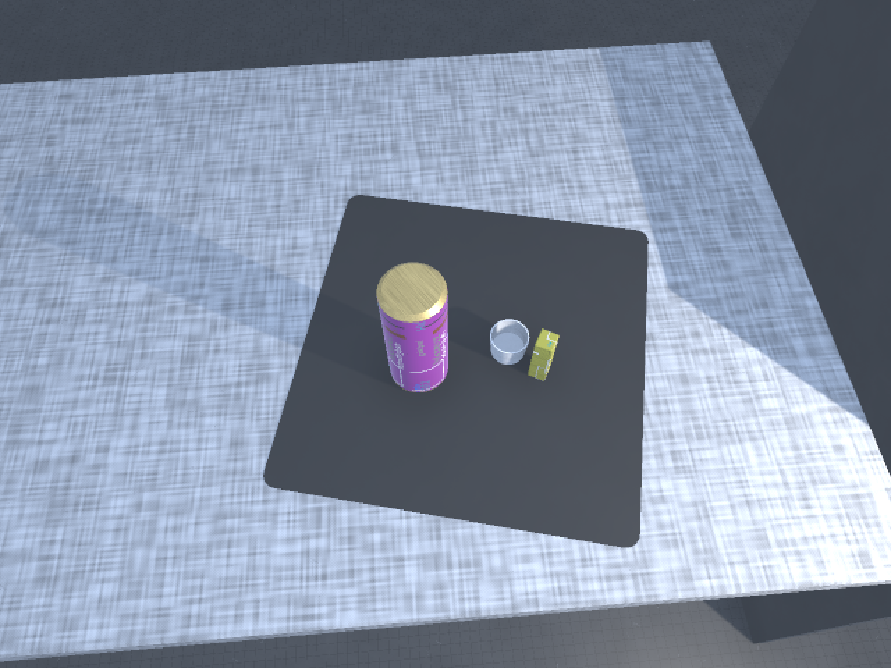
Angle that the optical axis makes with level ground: 61°
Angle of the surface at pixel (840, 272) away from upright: 0°
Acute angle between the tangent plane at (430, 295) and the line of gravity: 89°
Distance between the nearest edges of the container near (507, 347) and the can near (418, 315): 4.0 centimeters
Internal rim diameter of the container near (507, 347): 3.3 centimeters
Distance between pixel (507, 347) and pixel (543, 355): 5.7 centimeters
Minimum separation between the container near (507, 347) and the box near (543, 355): 0.9 centimeters
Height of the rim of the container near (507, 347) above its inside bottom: 2.0 centimeters
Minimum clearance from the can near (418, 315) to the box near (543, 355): 7.3 centimeters
